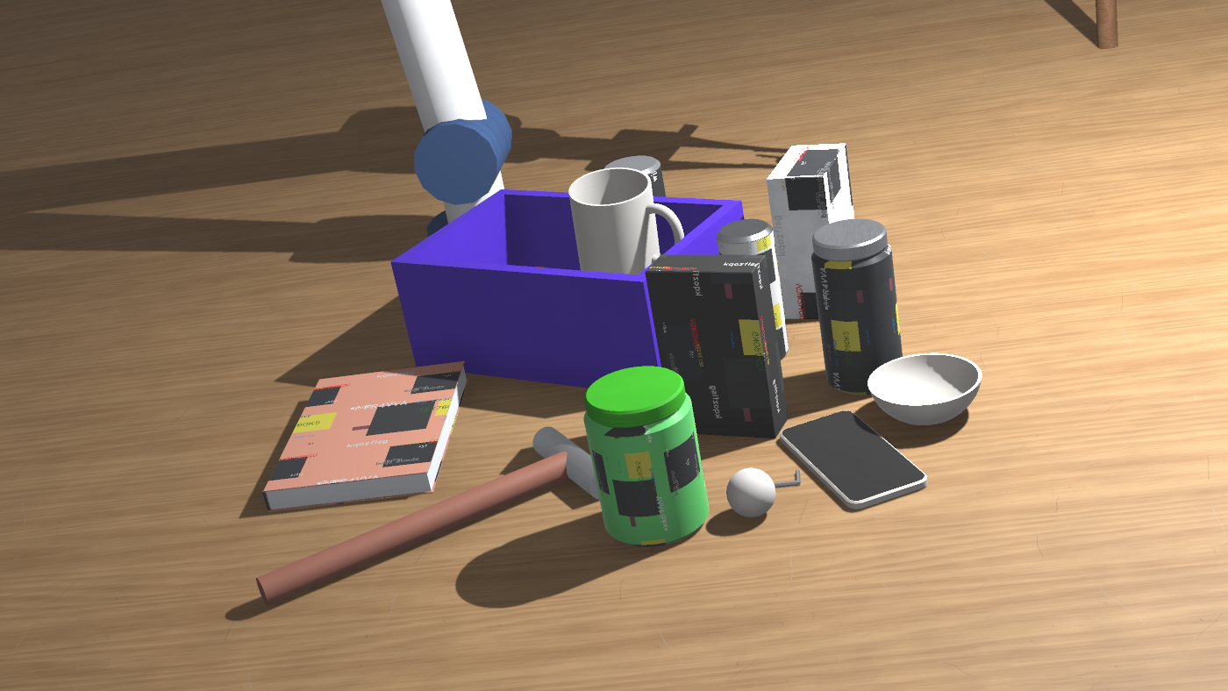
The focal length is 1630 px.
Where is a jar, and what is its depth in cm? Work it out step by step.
Pixel: (646, 456)
Endpoints: (629, 368), (664, 545)
Apparent size = √((664 − 629)² + (545 − 368)²) = 180 px
Actual size ≈ 14.3 cm
Depth = focal length × actual size ÷ apparent size = 1630 × 14.3 ÷ 180 = 129.5 cm
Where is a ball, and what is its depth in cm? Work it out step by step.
Pixel: (751, 492)
Endpoints: (726, 492), (774, 492)
Apparent size = 774 − 726 = 48 px
Actual size ≈ 3.8 cm
Depth = focal length × actual size ÷ apparent size = 1630 × 3.8 ÷ 48 = 129.0 cm
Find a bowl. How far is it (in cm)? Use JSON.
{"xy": [925, 387], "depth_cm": 145.3}
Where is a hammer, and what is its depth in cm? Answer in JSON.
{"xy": [437, 517], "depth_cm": 136.6}
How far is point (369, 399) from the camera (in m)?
1.60
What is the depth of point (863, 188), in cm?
195.0
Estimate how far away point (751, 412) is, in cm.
143.0
